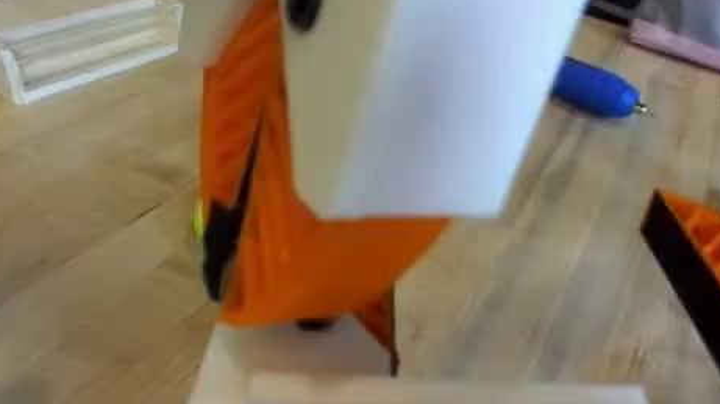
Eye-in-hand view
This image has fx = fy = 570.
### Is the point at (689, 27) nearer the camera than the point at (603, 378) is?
No

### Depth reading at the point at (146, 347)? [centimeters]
33.9

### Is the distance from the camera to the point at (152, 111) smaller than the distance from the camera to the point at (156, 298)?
No

